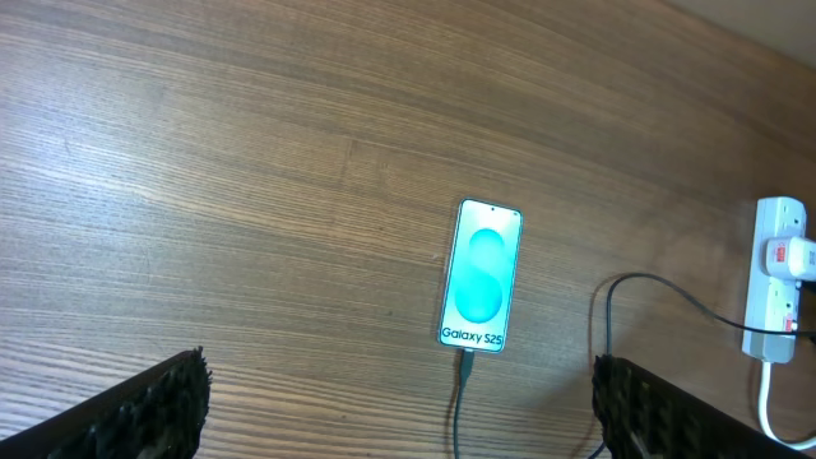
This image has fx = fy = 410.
1. To have a horizontal scan of the image reach the phone before the power strip, should it begin at the left or right edge?
A. right
B. left
B. left
2. Would light from a torch held at the power strip have to travel right or left across the picture to reach the phone?
A. right
B. left
B. left
